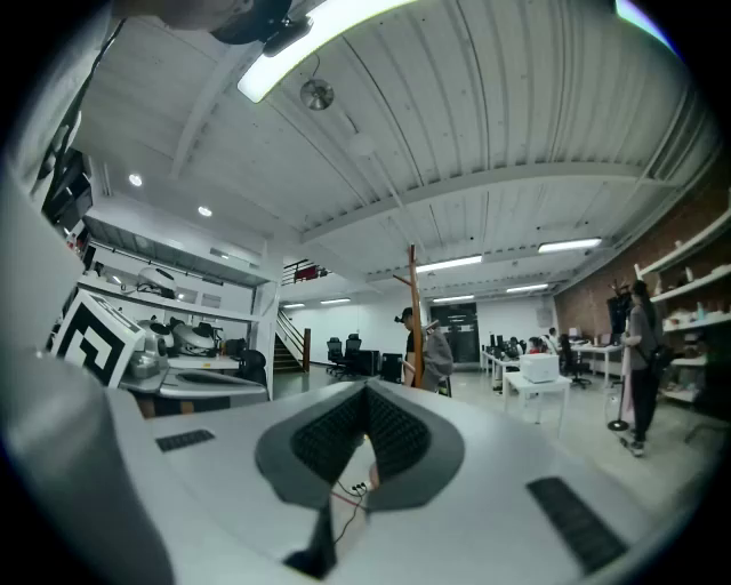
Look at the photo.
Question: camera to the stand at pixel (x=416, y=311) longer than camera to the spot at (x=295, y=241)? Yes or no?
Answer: No.

